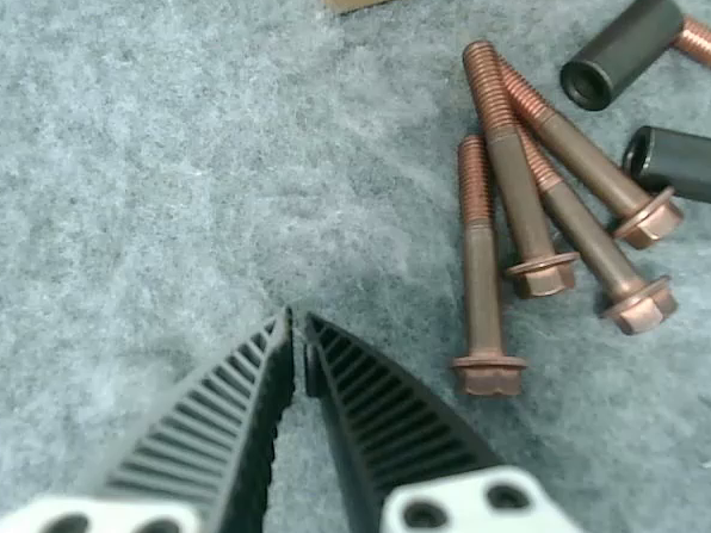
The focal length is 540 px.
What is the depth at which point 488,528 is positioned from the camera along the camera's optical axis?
7.0cm

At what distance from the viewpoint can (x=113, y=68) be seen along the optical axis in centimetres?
17.3

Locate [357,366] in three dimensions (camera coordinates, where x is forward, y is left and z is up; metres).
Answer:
(0.110, 0.000, -0.021)

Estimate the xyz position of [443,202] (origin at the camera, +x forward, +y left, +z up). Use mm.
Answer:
(158, -26, 19)

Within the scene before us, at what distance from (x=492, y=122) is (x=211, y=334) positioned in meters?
0.097

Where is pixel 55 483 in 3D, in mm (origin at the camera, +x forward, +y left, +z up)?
(144, 80, -58)

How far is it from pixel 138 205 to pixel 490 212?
10.2 centimetres

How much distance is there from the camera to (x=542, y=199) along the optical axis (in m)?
0.146

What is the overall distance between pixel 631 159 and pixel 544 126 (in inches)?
1.06

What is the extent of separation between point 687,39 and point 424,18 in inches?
3.04

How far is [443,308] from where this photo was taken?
5.92 inches

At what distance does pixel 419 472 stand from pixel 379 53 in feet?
0.432

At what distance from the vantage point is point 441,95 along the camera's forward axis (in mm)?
166

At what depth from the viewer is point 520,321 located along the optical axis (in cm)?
14.9

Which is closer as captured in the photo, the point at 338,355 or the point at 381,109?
the point at 338,355

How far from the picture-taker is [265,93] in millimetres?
168

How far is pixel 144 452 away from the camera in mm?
87

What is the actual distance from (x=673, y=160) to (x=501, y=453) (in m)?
0.090

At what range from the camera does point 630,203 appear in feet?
0.458

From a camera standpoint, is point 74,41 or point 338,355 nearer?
point 338,355
